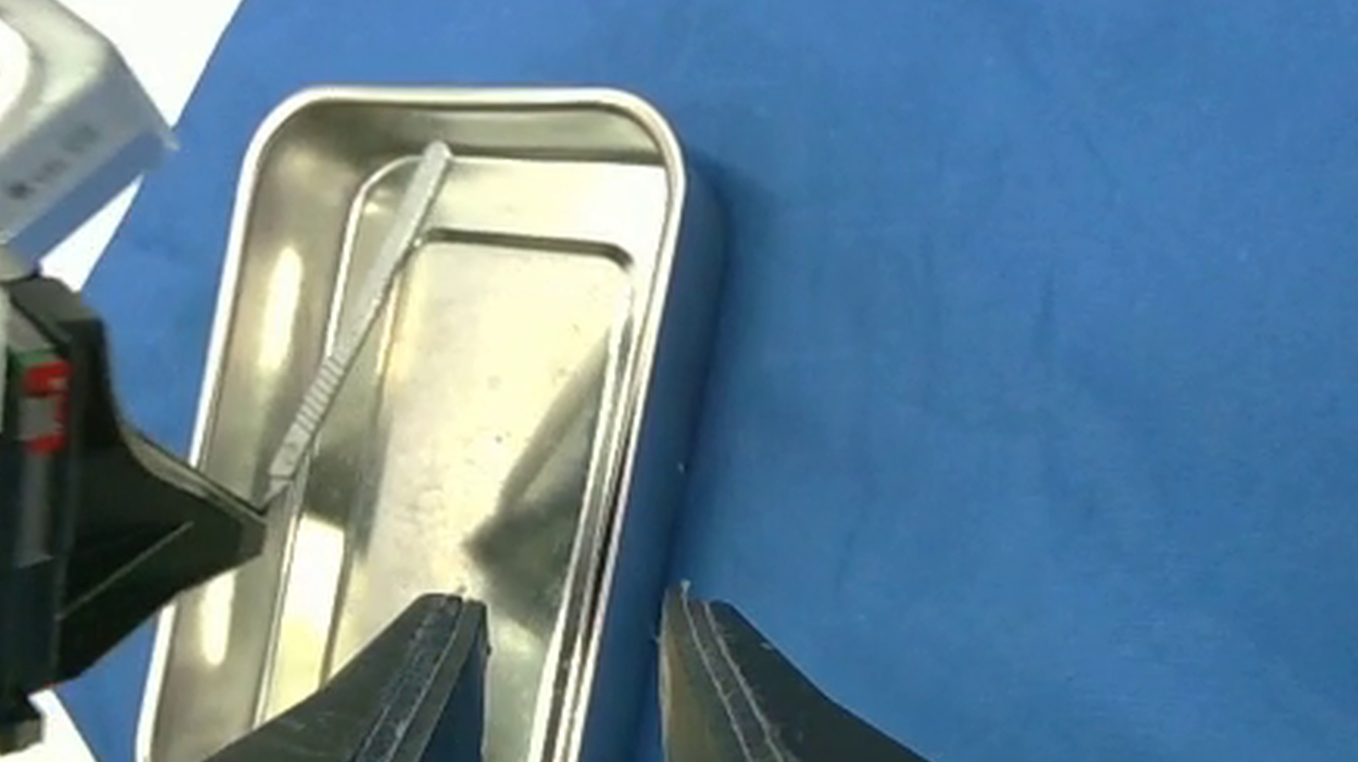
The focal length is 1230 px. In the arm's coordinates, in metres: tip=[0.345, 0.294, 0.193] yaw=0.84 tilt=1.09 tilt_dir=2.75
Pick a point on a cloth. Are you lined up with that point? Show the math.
Cloth: pixel (1112, 64)
Spot straight below the gripper: (956, 604)
Gap right in the image ≈ 0.042 m
Gap up in the image ≈ 0.129 m
Image right, in the arm's axes = (cos(yaw), sin(yaw)) = (cos(0.84), sin(0.84)) = (0.667, 0.745)
Image up, in the arm's axes = (-sin(yaw), cos(yaw)) = (-0.745, 0.667)
Move = gap right · image right + gap up · image up = 0.042 · (0.667, 0.745) + 0.129 · (-0.745, 0.667) = (-0.068, 0.117) m
New position = tip + move = (0.345, 0.294) + (-0.068, 0.117) = (0.277, 0.411) m
Distance to move = √((-0.068)² + 0.117²) = 0.135 m
Lined up (within 0.02 m)? 0.135 ≥ 0.02, so no
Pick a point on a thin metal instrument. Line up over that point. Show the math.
Thin metal instrument: pixel (410, 220)
Spot straight below the gripper: (956, 604)
Gap right in the image ≈ -0.174 m
Gap up in the image ≈ 0.125 m
Image right, in the arm's axes = (cos(yaw), sin(yaw)) = (cos(0.84), sin(0.84)) = (0.667, 0.745)
Image up, in the arm's axes = (-sin(yaw), cos(yaw)) = (-0.745, 0.667)
Move = gap right · image right + gap up · image up = -0.174 · (0.667, 0.745) + 0.125 · (-0.745, 0.667) = (-0.209, -0.046) m
New position = tip + move = (0.345, 0.294) + (-0.209, -0.046) = (0.136, 0.248) m
Distance to move = √((-0.209)² + (-0.046)²) = 0.214 m
Lined up to begin with (within 0.02 m)? 0.214 ≥ 0.02, so no
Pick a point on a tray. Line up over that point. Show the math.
Tray: pixel (507, 432)
Spot straight below the gripper: (956, 604)
Gap right in the image ≈ -0.135 m
Gap up in the image ≈ 0.052 m
Image right, in the arm's axes = (cos(yaw), sin(yaw)) = (cos(0.84), sin(0.84)) = (0.667, 0.745)
Image up, in the arm's axes = (-sin(yaw), cos(yaw)) = (-0.745, 0.667)
Move = gap right · image right + gap up · image up = -0.135 · (0.667, 0.745) + 0.052 · (-0.745, 0.667) = (-0.129, -0.066) m
New position = tip + move = (0.345, 0.294) + (-0.129, -0.066) = (0.216, 0.228) m
Distance to move = √((-0.129)² + (-0.066)²) = 0.145 m
Lined up to begin with (within 0.02 m)? 0.145 ≥ 0.02, so no
